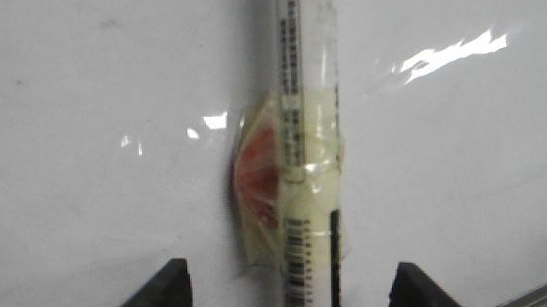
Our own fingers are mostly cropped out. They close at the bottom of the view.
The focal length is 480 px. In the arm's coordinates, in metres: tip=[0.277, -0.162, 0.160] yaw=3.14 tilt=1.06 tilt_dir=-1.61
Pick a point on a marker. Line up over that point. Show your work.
Marker: pixel (310, 169)
Spot straight below the gripper: (292, 294)
Offset right in the image ~ 0.002 m
Offset up in the image ~ 0.022 m
Image right, in the arm's axes = (cos(yaw), sin(yaw)) = (cos(3.14), sin(3.14)) = (-1.000, 0.002)
Image up, in the arm's axes = (-sin(yaw), cos(yaw)) = (-0.002, -1.000)
Move = offset right * image right + offset up * image up = 0.002 * (-1.000, 0.002) + 0.022 * (-0.002, -1.000) = (-0.002, -0.022) m
New position = tip + move = (0.277, -0.162) + (-0.002, -0.022) = (0.275, -0.184) m
Distance to move = sqrt((-0.002)**2 + (-0.022)**2) = 0.022 m
Lined up already (within 0.02 m)? 0.022 >= 0.02, so no
